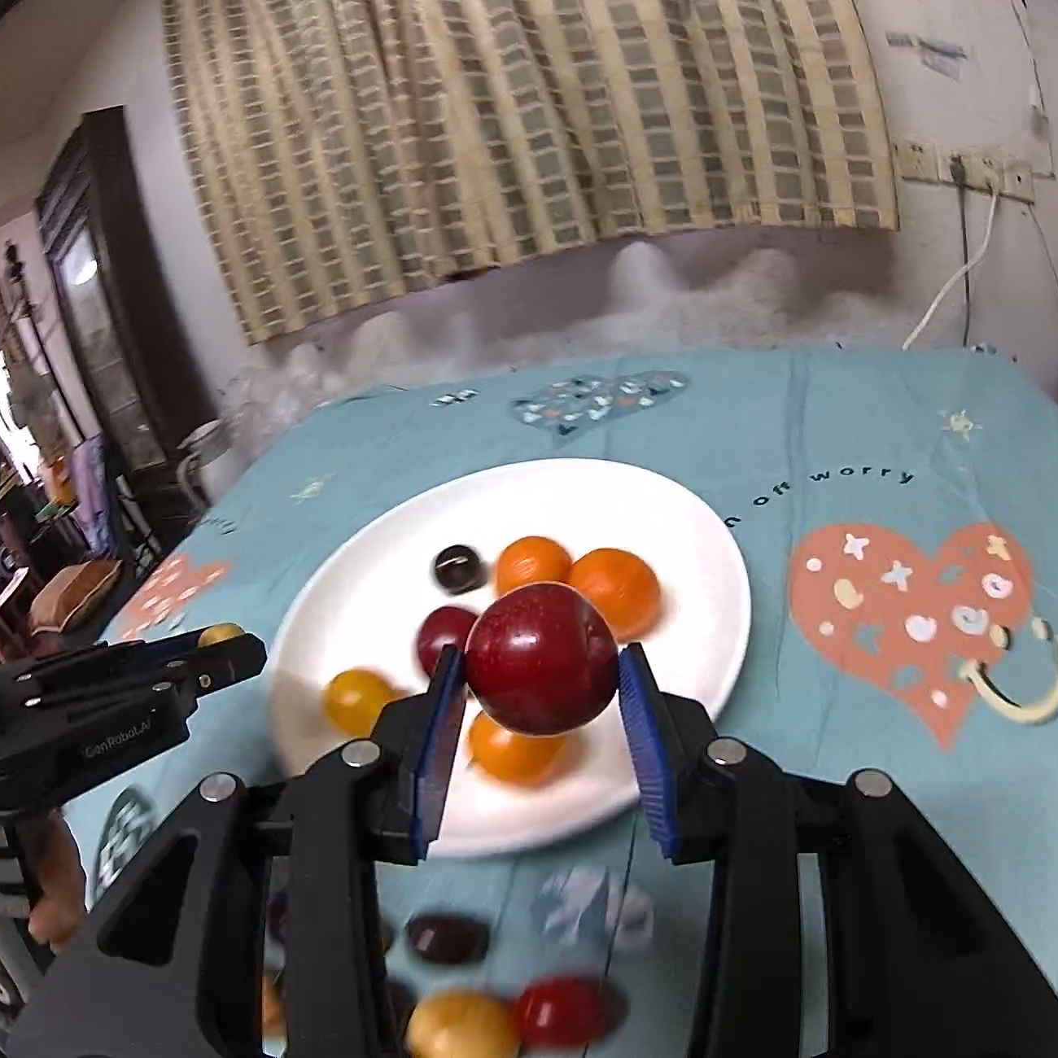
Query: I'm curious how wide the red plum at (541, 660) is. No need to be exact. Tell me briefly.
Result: 0.04 meters
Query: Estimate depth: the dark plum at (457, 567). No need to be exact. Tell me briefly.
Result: Its depth is about 0.29 meters.
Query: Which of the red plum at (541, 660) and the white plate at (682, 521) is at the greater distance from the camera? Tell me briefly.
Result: The white plate is further away.
